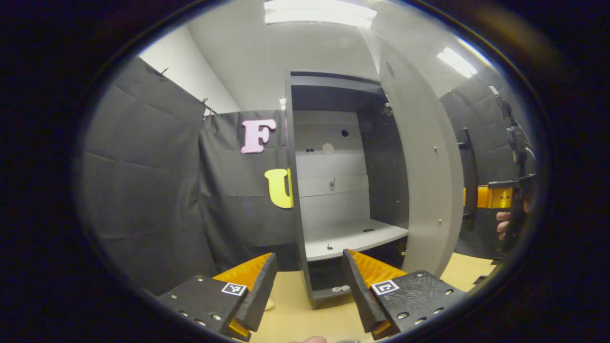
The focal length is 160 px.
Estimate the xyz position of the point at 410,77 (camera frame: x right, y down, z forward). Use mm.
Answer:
(341, -354, 300)

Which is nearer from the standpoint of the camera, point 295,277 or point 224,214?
point 295,277

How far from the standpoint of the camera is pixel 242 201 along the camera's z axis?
0.939m

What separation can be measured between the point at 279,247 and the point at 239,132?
1045 millimetres

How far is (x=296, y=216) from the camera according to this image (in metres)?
0.358

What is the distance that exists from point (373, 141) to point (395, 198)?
1.024 feet

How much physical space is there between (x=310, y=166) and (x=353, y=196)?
0.862 ft

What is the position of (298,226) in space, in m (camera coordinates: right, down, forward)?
(-0.015, 0.145, 0.350)

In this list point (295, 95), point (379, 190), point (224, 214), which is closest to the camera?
point (295, 95)

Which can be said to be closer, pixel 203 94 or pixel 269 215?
pixel 269 215

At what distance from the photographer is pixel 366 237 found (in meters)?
0.464

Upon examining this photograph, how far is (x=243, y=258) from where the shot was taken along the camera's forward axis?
0.846 m

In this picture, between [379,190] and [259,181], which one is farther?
[259,181]

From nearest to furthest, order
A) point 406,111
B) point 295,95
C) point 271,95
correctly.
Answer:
1. point 406,111
2. point 295,95
3. point 271,95

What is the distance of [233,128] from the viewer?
113.5cm

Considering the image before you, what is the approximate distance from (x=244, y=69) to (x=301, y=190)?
2429mm

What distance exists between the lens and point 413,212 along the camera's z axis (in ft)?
1.282

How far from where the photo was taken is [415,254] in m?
0.339

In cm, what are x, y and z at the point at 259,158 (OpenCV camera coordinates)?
(-33.1, -13.3, 109.4)

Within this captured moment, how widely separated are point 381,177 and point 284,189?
644 mm

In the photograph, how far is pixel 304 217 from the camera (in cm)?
65.6

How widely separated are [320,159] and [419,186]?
17.79 inches

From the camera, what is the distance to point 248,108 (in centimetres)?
292.8
